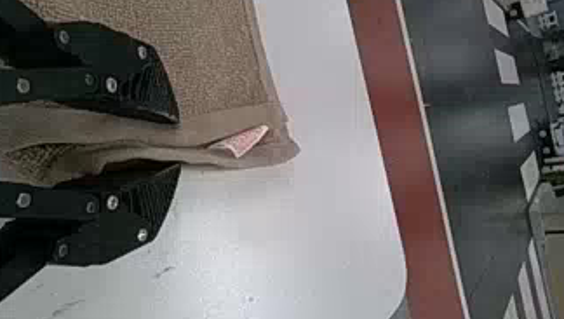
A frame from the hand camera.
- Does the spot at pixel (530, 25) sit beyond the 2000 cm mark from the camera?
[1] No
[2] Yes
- [1]
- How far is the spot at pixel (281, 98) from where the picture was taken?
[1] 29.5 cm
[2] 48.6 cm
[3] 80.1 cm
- [1]
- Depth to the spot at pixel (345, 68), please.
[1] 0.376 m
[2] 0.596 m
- [1]
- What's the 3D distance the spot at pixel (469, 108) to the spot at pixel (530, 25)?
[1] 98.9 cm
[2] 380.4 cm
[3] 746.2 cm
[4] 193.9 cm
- [3]
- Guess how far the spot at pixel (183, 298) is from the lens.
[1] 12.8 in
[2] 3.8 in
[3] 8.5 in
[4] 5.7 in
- [3]
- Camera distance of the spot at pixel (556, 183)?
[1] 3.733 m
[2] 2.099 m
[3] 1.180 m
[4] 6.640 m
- [4]
